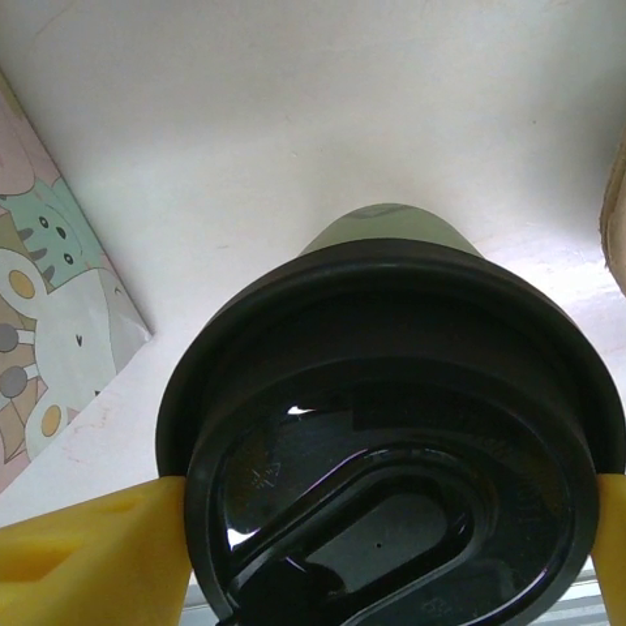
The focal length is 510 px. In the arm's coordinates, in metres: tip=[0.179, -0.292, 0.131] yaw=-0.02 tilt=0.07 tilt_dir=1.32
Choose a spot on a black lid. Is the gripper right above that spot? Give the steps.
Black lid: at (389, 424)
Where the gripper would land: (391, 503)
Error right in the picture ≈ 0.000 m
Error up in the picture ≈ 0.026 m
Picture right, in the arm's axes = (cos(yaw), sin(yaw)) = (cos(-0.02), sin(-0.02)) = (1.000, -0.020)
Picture up, in the arm's axes = (-sin(yaw), cos(yaw)) = (0.020, 1.000)
Move = error right × picture right + error up × picture up = 0.000 × (1.000, -0.020) + 0.026 × (0.020, 1.000) = (0.001, 0.026) m
Goal = tip + move = (0.179, -0.292) + (0.001, 0.026) = (0.180, -0.266) m
Distance to move = √(0.001² + 0.026²) = 0.026 m
Lined up (within 0.02 m)? 0.026 ≥ 0.02, so no
